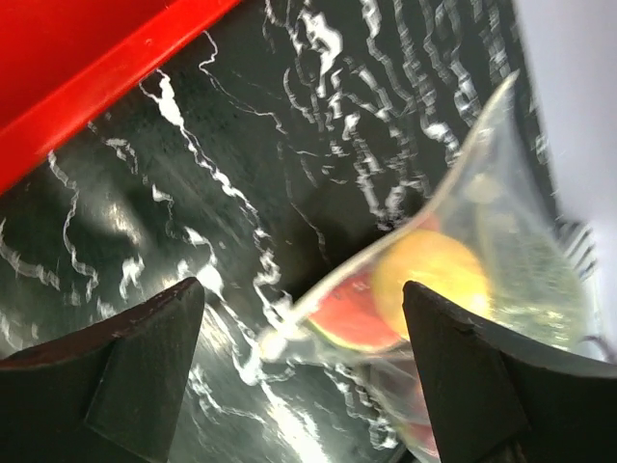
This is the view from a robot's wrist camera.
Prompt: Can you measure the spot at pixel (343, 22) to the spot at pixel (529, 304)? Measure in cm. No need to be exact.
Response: approximately 25 cm

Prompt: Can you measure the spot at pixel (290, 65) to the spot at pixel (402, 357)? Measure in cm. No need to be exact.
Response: approximately 22 cm

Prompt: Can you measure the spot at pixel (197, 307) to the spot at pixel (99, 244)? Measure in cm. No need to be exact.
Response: approximately 11 cm

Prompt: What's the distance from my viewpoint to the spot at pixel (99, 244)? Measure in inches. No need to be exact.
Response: approximately 8 in

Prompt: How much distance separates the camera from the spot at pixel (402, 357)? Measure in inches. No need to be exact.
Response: approximately 10 in

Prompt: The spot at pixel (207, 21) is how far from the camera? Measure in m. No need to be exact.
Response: approximately 0.15 m

